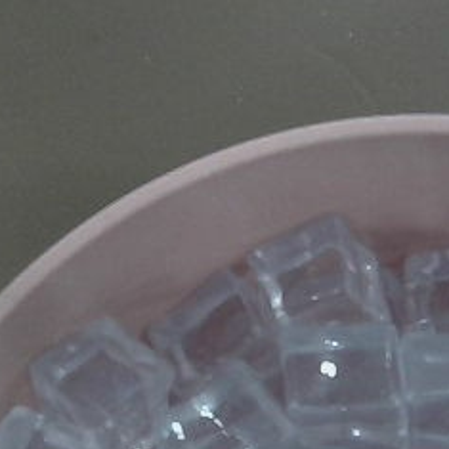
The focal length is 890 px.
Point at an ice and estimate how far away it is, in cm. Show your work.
Position in the image: (98, 379)
Endpoints: (58, 344), (156, 426)
Span in the image = √((156 − 58)² + (426 − 344)²) = 128 px
Physical span ≈ 2.6 cm
Depth = focal length × physical span / span in the image = 890 × 2.6 / 128 = 18.1 cm
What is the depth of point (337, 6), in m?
0.264
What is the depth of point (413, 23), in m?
0.263
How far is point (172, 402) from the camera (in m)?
0.185
